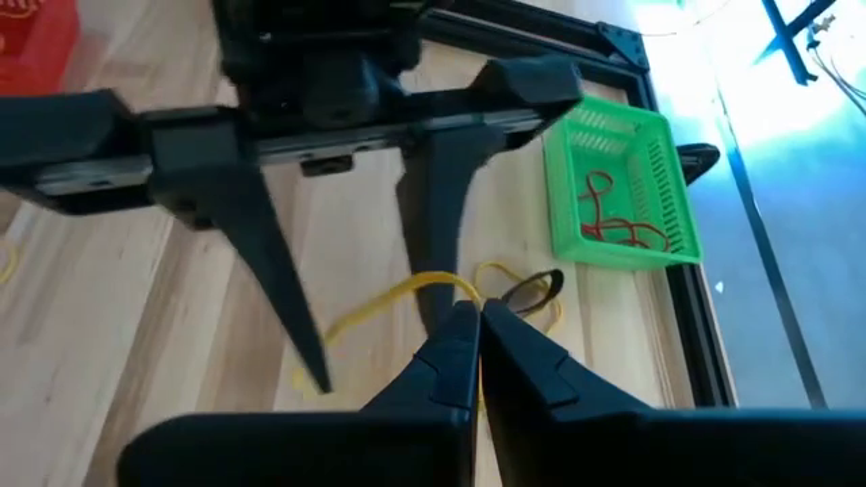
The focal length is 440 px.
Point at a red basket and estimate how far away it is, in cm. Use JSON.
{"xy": [31, 76], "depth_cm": 27.8}
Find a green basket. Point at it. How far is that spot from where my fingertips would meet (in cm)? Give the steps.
Where the fingertips would meet: pixel (483, 318), depth ~ 10.9 cm
Green basket: pixel (612, 137), depth ~ 42.3 cm
Forward = object depth - fingertip depth = 42.3 - 10.9 = 31.4 cm
Right of the fingertips ~ 15.5 cm
Down from the fingertips ~ -12.1 cm
Total distance = sqrt(forward**2 + right**2 + down**2) = sqrt(31.4**2 + 15.5**2 + (-12.1)**2) = 37.0 cm
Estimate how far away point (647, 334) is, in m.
0.366
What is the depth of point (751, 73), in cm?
227.9
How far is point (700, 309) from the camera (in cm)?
36.8
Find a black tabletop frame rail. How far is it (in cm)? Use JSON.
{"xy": [494, 27], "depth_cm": 45.8}
